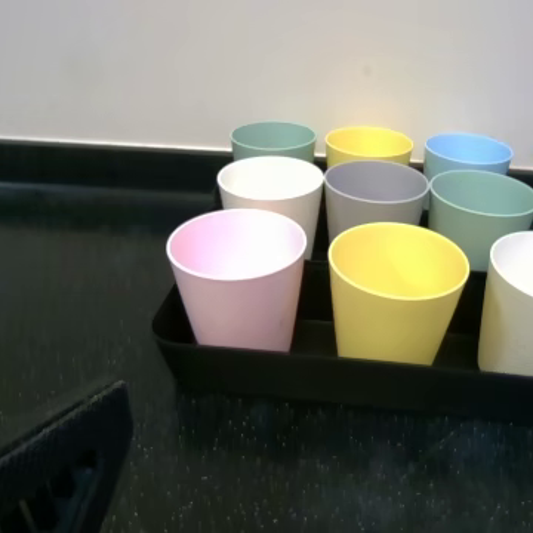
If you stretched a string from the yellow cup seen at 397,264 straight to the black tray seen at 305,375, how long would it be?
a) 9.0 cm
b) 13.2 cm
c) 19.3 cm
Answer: a) 9.0 cm
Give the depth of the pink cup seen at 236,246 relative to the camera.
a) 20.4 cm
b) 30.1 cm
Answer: b) 30.1 cm
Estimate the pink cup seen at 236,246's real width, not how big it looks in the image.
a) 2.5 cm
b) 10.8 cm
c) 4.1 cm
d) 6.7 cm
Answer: d) 6.7 cm
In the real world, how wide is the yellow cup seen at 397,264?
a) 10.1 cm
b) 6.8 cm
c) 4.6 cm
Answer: b) 6.8 cm
